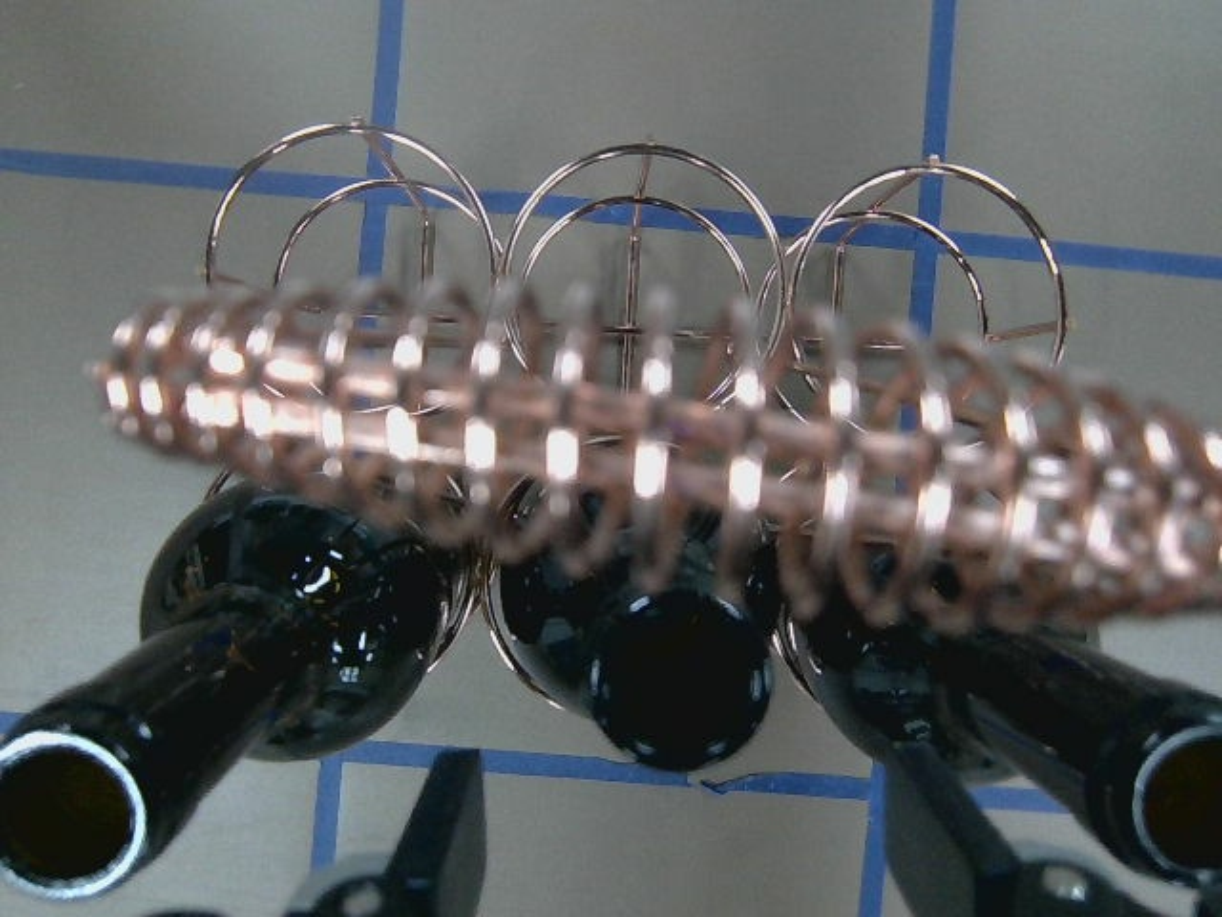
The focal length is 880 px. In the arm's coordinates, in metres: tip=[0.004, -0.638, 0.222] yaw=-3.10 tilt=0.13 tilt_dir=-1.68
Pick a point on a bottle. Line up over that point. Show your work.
Bottle: at (294, 616)
Where the gripper would land: (636, 614)
Offset right in the image ≈ -0.077 m
Offset up in the image ≈ 0.029 m
Image right, in the arm's axes = (cos(yaw), sin(yaw)) = (cos(-3.10), sin(-3.10)) = (-0.999, -0.042)
Image up, in the arm's axes = (-sin(yaw), cos(yaw)) = (0.042, -0.999)
Move = offset right × image right + offset up × image up = -0.077 × (-0.999, -0.042) + 0.029 × (0.042, -0.999) = (0.078, -0.026) m
New position = tip + move = (0.004, -0.638) + (0.078, -0.026) = (0.082, -0.664) m
Distance to move = √(0.078² + (-0.026)²) = 0.082 m
Lined up before moving (within 0.02 m)? 0.082 ≥ 0.02, so no
